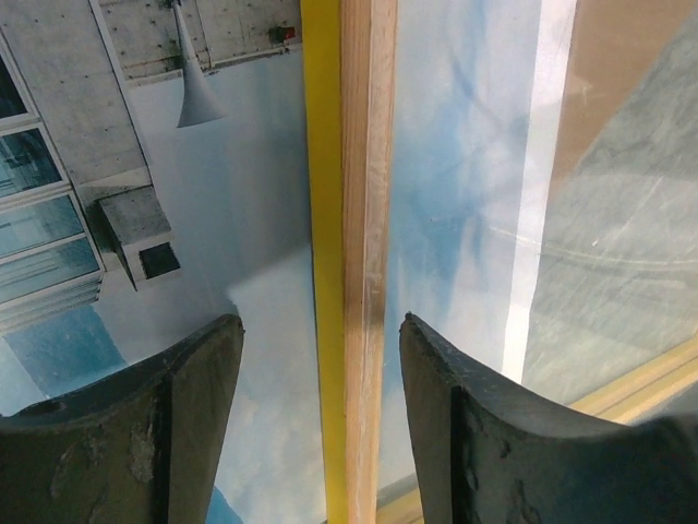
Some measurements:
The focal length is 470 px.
pixel <617, 399> camera distance (centimeters) = 34
more distant of pixel <118, 449> / pixel <601, 287> = pixel <601, 287>
further back: pixel <313, 428> or pixel <192, 426> = pixel <313, 428>
farther object (pixel <401, 81> | pixel <529, 270>) = pixel <529, 270>
